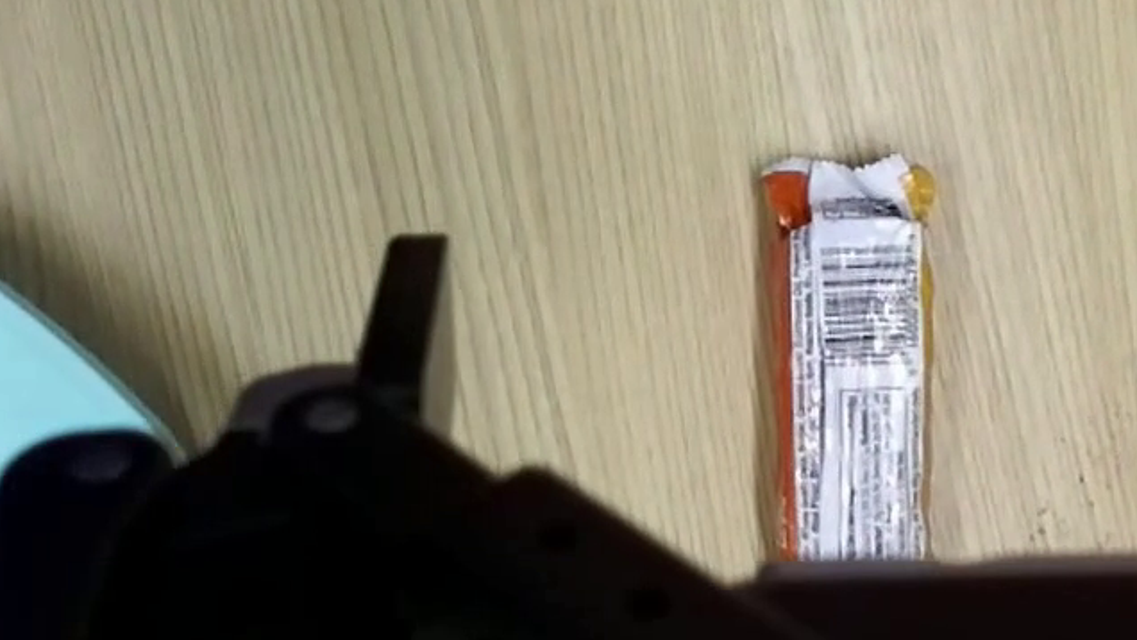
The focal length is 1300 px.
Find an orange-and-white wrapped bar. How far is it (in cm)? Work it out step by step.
Pixel: (859, 363)
Edge pixels: (770, 359), (926, 357)
Size in pixels = sqrt((926 - 770)**2 + (359 - 357)**2) = 156 px
Physical size ~ 4.1 cm
Distance from the camera = focal length * physical size / size in pixels = 1300 * 4.1 / 156 = 34.2 cm
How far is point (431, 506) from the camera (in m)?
0.097
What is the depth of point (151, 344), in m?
0.376
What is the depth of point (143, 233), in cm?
37.5
